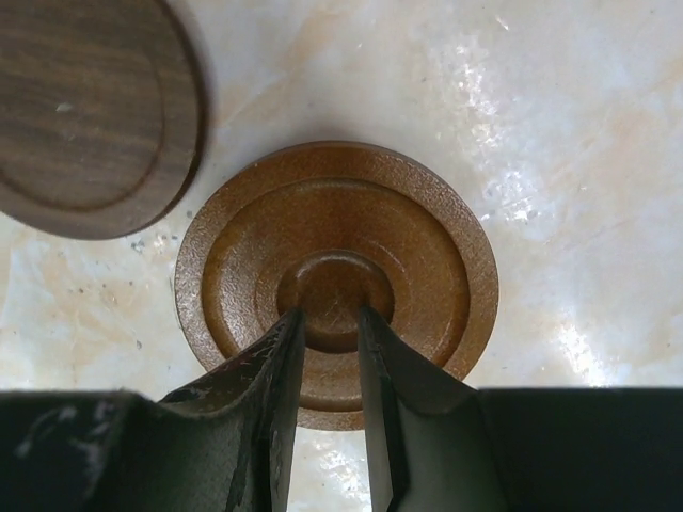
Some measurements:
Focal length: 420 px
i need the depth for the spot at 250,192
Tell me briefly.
13.3 cm or so.
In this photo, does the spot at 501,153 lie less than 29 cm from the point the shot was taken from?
yep
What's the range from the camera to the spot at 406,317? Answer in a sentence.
It's 15.2 cm away.
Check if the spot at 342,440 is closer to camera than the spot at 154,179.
nope
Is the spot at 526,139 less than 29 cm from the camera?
yep
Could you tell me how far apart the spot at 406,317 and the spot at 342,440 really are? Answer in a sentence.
I'd say 6.9 cm.
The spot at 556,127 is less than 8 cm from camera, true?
nope
